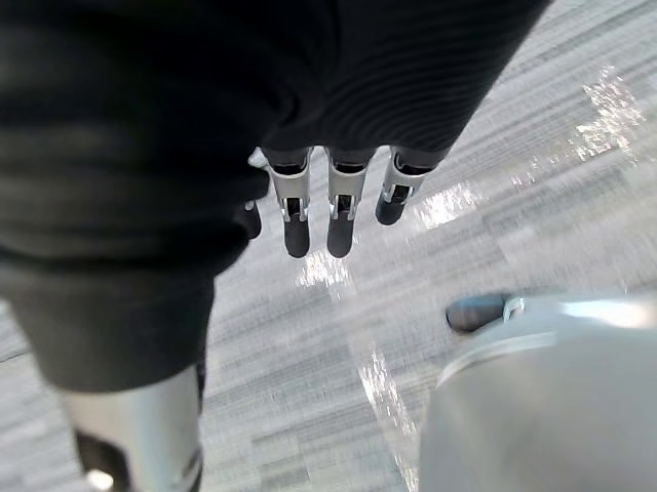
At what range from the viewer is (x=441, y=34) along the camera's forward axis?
4.7 cm

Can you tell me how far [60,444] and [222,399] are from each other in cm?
51.3

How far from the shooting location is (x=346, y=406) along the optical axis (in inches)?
21.45

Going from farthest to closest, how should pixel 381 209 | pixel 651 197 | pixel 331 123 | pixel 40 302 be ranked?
pixel 651 197 > pixel 381 209 > pixel 331 123 > pixel 40 302

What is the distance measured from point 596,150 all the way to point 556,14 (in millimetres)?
265

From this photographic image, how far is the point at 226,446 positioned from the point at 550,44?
3.126 feet

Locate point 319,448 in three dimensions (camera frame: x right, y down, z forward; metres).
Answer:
(0.001, 0.341, 0.551)

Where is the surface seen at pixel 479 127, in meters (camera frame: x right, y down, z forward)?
(0.282, -0.228, 0.540)

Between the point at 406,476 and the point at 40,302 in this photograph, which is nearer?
the point at 40,302

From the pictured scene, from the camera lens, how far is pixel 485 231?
51.1 centimetres

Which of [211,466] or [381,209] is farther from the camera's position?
[211,466]

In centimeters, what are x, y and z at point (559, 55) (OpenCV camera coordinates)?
(41.2, -34.6, 51.9)

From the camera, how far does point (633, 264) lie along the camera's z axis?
1.442 feet

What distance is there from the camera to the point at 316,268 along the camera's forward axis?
597 millimetres

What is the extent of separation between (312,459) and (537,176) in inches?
24.31

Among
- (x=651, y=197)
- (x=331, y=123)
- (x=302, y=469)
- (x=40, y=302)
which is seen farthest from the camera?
(x=302, y=469)

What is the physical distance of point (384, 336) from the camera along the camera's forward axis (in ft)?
1.77

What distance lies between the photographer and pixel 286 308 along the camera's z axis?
607 millimetres

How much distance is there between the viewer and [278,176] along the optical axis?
118 millimetres

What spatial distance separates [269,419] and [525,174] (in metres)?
0.63

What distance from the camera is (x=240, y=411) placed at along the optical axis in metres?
0.61

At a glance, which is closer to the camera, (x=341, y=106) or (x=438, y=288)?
(x=341, y=106)

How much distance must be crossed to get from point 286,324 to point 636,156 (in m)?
0.63
